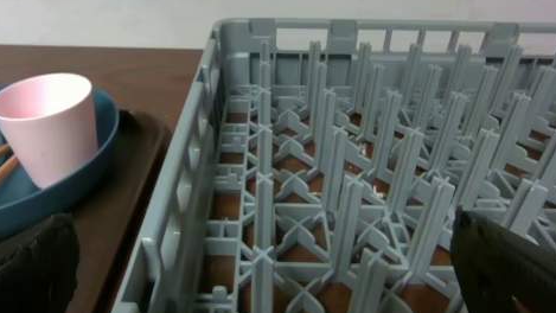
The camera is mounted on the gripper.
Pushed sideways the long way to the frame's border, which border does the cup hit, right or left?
right
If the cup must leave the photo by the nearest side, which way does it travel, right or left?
left
